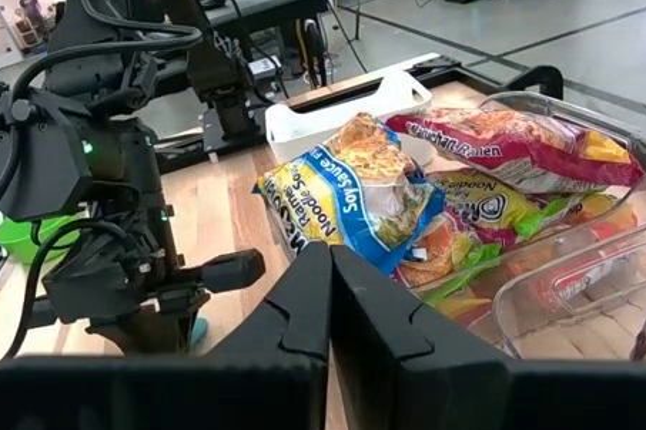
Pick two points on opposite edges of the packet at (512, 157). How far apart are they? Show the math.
True span: about 4.4 cm
Opposite edges: (507, 183), (521, 113)
Span in the image = sqrt((521 - 507)^2 + (183 - 113)^2) = 71 px
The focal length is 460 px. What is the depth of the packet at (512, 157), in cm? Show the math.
Distance from the camera = focal length * true span / span in the image = 460 * 4.4 / 71 = 28.5 cm
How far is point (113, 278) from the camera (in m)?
0.285
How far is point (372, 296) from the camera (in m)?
0.075
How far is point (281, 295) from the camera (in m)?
0.076
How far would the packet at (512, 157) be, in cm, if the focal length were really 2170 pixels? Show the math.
Distance from the camera = focal length * true span / span in the image = 2170 * 4.4 / 71 = 134.5 cm
